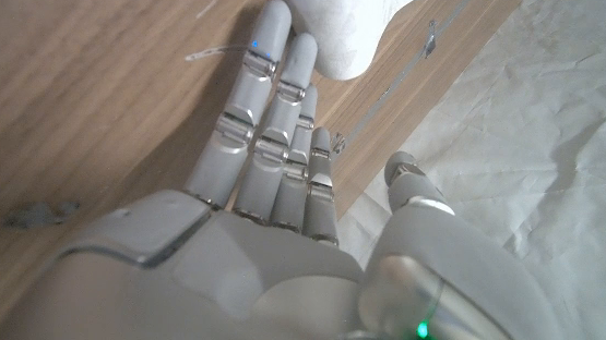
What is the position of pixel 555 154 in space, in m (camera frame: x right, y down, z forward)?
(0.428, -0.025, 0.412)

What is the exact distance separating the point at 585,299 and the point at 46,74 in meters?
0.583

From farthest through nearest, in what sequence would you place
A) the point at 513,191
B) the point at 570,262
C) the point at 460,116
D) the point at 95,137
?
the point at 460,116, the point at 513,191, the point at 570,262, the point at 95,137

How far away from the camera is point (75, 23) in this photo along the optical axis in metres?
0.077

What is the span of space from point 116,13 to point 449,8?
34.1 centimetres

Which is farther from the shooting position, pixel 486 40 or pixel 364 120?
pixel 486 40

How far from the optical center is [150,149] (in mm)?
119

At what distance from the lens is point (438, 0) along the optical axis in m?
0.255

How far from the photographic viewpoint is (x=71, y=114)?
8.9 cm

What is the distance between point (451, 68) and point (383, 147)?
0.194 m

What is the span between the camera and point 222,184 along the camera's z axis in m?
0.089

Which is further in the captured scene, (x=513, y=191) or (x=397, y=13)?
(x=513, y=191)

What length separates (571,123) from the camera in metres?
0.418

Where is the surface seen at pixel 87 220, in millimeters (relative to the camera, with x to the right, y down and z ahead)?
(-104, 23, 117)

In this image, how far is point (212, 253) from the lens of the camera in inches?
2.47

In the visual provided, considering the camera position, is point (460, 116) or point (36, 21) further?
point (460, 116)

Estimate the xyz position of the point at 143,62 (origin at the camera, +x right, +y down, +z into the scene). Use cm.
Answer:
(-6.3, -3.9, 9.6)

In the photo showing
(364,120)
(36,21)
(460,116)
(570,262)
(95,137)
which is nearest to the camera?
(36,21)

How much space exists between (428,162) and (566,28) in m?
0.367

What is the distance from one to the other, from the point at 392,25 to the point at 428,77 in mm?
213

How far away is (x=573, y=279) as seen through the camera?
353 mm

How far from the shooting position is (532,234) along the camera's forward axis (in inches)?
15.33

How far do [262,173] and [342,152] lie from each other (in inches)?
8.44
